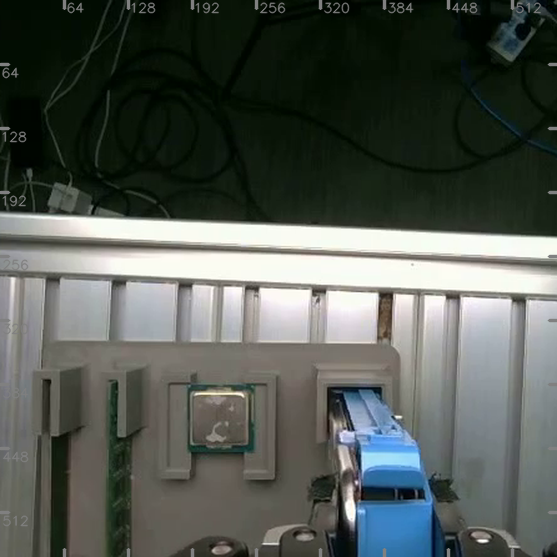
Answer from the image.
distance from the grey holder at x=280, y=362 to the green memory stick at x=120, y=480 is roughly 10.7 cm
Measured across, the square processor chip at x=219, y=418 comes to 3.4 cm.
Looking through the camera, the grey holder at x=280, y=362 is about 28.2 cm away.
